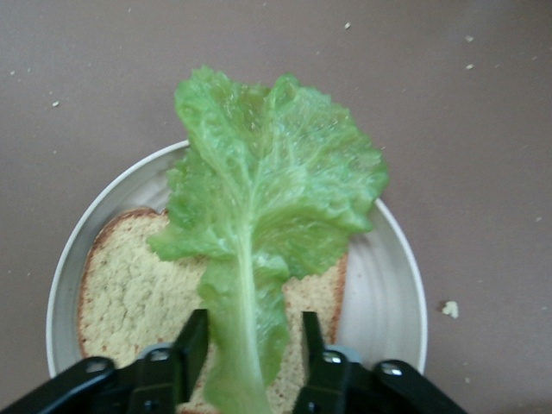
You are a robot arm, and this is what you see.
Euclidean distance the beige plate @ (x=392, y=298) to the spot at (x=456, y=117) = 12 cm
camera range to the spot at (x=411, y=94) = 21 cm
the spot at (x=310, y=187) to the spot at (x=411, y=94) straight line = 11 cm
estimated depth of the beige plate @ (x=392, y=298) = 18 cm
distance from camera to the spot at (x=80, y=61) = 23 cm
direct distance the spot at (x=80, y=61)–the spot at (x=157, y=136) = 8 cm
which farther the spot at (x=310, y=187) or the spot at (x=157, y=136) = the spot at (x=157, y=136)
